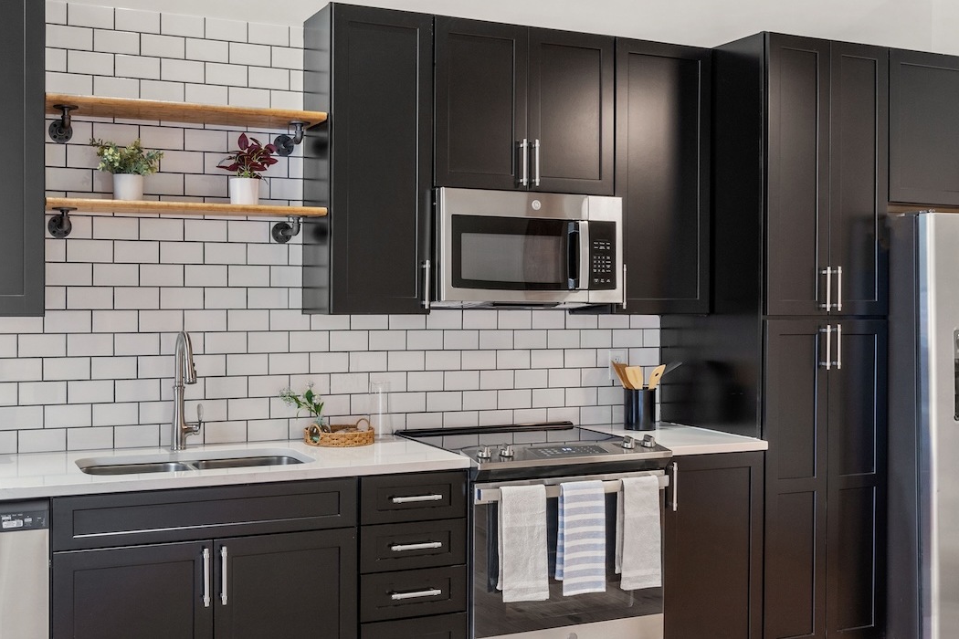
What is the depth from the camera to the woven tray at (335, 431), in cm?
345.7
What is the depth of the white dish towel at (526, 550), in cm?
322.1
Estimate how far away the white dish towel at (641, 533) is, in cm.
336.7
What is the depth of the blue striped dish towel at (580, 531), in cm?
328.5
